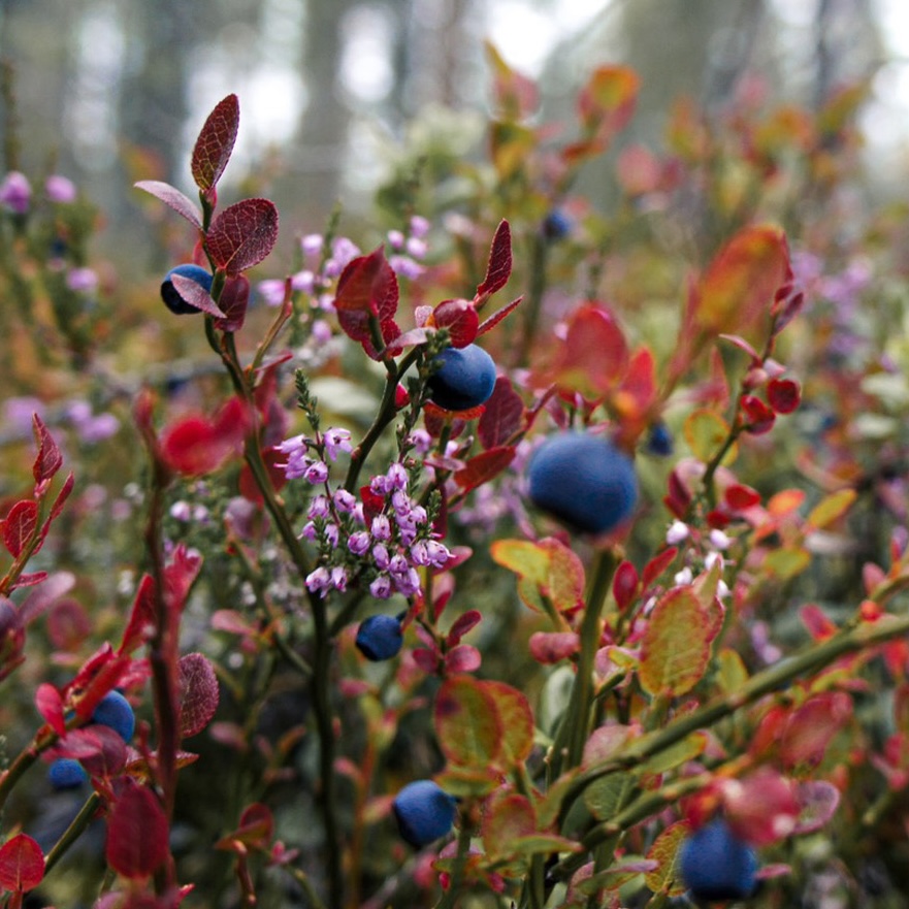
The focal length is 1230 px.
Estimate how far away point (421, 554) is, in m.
0.13
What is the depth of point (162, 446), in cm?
9.9
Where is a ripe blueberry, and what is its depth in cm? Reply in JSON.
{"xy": [583, 482], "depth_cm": 9.5}
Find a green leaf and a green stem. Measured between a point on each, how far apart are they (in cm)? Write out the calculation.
Green leaf: at (676, 644), depth ≈ 11.2 cm
Green stem: at (586, 664), depth ≈ 11.4 cm
Gap in the image plane ≈ 0.8 cm
Depth gap = 11.4 − 11.2 = 0.2 cm
Distance = √(gap in the image plane² + depth gap²) = √(0.8² + 0.2²) = 0.8 cm
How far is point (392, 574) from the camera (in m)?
0.13
